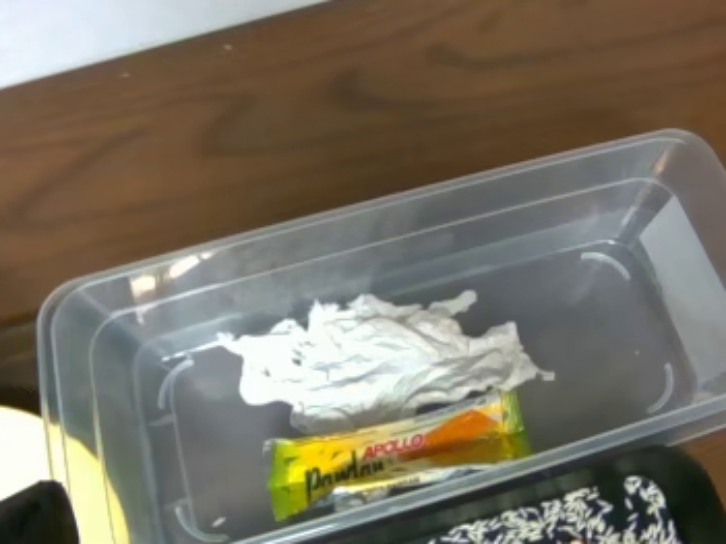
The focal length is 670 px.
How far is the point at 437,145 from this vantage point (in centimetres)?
44.9

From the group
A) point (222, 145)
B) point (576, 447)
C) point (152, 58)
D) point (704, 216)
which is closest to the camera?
point (576, 447)

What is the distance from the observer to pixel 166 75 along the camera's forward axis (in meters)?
0.481

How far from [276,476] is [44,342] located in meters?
0.125

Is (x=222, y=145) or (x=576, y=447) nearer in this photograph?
(x=576, y=447)

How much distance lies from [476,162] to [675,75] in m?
0.163

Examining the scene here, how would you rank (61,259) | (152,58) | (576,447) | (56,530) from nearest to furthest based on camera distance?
(56,530) < (576,447) < (61,259) < (152,58)

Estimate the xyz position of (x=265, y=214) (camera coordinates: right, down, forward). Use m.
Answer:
(-0.061, -0.036, 0.432)

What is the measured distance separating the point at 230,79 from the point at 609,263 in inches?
11.16

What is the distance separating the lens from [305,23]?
19.56 inches

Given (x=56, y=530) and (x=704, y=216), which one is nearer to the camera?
(x=56, y=530)

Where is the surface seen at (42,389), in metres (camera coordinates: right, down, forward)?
(-0.131, 0.049, 0.279)

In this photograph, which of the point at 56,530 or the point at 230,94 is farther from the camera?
the point at 230,94

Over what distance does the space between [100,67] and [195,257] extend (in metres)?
0.246

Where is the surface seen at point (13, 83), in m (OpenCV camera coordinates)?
(-0.241, -0.130, 0.481)

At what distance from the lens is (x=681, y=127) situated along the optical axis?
452 millimetres

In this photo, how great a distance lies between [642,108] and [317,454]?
321 mm

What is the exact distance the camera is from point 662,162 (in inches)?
13.24

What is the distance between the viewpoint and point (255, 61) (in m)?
0.484

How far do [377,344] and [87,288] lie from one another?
14.8cm

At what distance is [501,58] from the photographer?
1.572ft

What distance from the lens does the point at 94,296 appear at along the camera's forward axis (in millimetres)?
306

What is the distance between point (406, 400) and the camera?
0.357 meters
